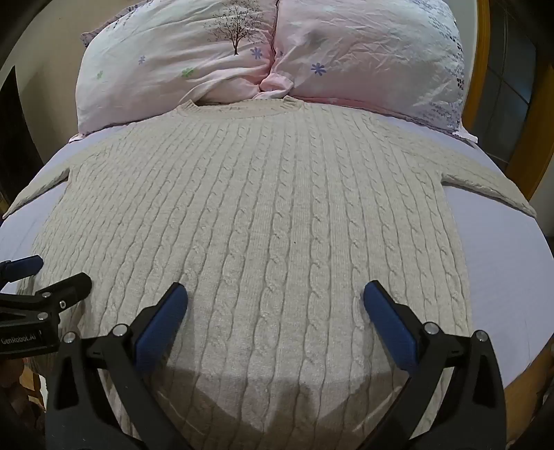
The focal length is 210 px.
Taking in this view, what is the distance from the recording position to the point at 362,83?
29.2 centimetres

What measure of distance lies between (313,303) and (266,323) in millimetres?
28

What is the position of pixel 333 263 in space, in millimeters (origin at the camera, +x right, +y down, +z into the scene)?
(35, 23, 127)

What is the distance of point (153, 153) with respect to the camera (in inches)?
8.41

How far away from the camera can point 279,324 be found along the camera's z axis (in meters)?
0.104

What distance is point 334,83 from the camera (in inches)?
11.97

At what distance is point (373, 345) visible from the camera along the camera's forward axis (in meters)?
0.093

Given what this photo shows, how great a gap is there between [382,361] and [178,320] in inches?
4.34

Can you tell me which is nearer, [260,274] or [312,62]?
[260,274]

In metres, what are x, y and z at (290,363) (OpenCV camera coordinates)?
(0.007, 0.069, 0.090)

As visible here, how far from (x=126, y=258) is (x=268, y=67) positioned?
401 millimetres

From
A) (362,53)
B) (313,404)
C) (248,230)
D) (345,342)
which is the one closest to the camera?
(313,404)

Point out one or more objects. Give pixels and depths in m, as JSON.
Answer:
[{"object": "sweater", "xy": [427, 254], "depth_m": 0.126}]

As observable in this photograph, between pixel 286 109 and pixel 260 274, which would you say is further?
pixel 286 109

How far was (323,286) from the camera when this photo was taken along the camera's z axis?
0.386ft

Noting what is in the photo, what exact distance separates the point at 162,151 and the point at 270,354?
237 mm

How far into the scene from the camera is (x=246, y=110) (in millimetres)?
291

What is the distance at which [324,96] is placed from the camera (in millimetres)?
330
